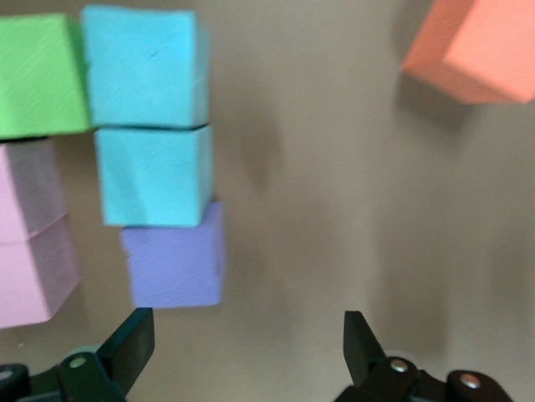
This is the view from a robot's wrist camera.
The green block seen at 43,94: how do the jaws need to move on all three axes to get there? Left by 11.7 centimetres, then up by 12.2 centimetres, then forward by 2.7 centimetres
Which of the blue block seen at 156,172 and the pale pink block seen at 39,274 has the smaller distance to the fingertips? The blue block
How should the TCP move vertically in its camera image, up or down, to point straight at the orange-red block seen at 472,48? Up
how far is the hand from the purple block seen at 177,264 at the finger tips 7.7 centimetres
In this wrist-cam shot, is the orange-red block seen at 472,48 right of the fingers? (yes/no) Yes
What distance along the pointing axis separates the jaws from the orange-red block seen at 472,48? 3.1 centimetres
